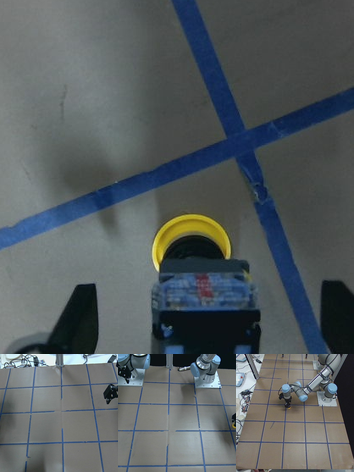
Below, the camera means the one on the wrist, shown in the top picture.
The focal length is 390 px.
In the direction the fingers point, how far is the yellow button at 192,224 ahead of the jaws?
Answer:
about 36 millimeters
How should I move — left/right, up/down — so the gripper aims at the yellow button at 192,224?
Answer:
left by 4 millimeters; up by 18 millimeters
